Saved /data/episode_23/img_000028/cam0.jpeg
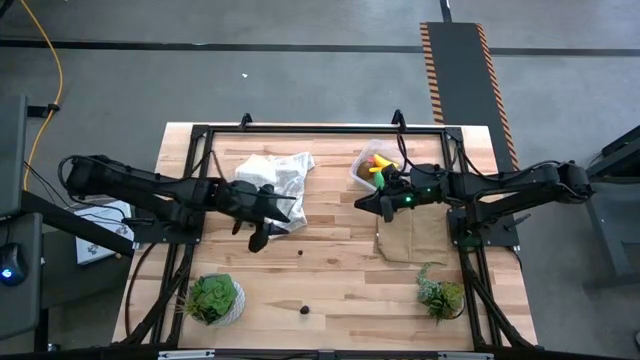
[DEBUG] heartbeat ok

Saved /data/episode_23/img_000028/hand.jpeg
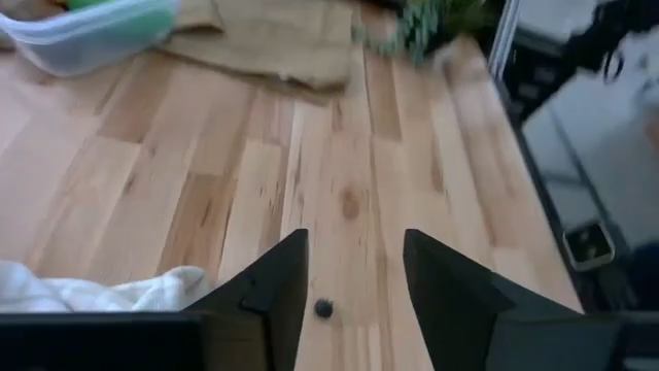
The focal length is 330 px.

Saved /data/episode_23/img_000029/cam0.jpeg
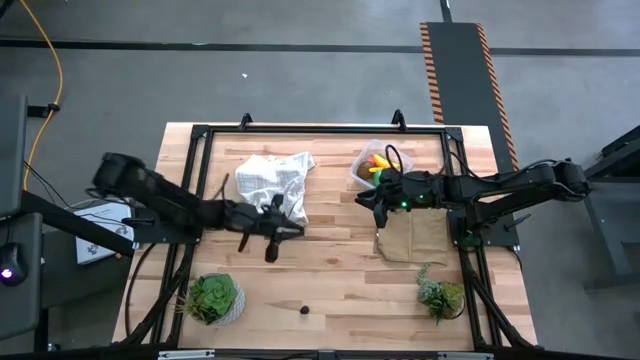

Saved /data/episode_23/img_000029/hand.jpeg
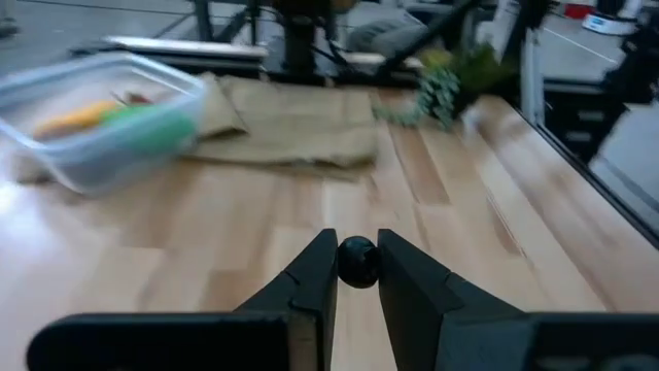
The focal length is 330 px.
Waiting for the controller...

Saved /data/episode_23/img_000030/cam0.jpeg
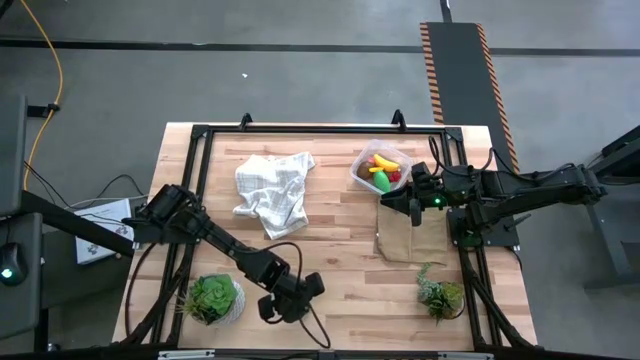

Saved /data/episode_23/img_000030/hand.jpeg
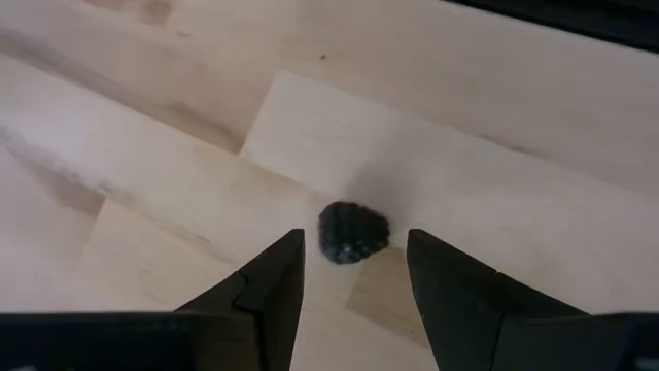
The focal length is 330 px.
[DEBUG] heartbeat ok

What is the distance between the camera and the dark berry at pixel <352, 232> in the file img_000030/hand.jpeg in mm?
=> It's 116 millimetres away.
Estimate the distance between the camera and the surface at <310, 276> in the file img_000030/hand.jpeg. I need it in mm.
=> 135 millimetres.
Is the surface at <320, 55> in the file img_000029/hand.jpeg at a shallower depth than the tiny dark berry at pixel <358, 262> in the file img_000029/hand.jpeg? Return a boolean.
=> False
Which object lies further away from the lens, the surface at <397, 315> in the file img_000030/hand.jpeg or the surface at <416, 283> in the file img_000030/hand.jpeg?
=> My answer is the surface at <397, 315> in the file img_000030/hand.jpeg.
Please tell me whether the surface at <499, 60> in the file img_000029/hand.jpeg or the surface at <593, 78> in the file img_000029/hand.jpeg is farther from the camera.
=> That would be the surface at <593, 78> in the file img_000029/hand.jpeg.
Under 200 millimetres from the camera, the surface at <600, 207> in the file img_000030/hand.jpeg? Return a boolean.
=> True
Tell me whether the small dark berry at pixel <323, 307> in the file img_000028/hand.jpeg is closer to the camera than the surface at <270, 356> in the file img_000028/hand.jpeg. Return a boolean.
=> False
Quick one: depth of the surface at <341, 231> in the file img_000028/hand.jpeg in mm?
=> Around 307 millimetres.
